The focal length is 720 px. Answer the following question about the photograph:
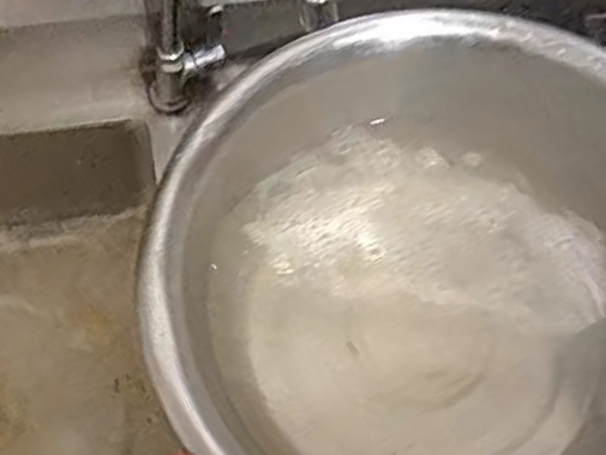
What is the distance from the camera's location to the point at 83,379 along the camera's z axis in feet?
2.65

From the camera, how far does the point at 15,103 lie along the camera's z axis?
69.2cm

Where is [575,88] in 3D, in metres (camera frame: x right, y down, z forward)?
(0.214, -0.106, 0.643)

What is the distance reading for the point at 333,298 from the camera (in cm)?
62.4

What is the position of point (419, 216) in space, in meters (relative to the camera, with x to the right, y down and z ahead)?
(0.099, -0.006, 0.667)

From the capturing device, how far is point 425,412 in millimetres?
604

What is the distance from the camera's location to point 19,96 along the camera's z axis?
2.276 ft

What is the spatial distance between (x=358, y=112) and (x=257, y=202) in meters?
0.12

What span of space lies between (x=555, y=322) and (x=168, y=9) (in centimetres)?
41.3

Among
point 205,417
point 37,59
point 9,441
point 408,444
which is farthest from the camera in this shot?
point 9,441

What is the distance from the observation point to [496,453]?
589 mm

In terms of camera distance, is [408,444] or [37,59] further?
[37,59]

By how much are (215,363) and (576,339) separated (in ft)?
0.98

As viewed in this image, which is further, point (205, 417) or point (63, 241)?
point (63, 241)

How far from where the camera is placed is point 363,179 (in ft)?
2.21

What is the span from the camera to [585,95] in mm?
641

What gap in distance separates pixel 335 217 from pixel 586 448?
0.904 feet

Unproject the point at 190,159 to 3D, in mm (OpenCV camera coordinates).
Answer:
(-87, -50, 546)

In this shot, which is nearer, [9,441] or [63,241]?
[9,441]

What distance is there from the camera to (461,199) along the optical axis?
26.52 inches

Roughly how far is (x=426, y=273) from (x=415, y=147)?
0.391 ft

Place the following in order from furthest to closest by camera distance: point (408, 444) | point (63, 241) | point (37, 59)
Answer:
point (63, 241) → point (37, 59) → point (408, 444)

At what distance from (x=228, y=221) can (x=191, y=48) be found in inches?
6.60
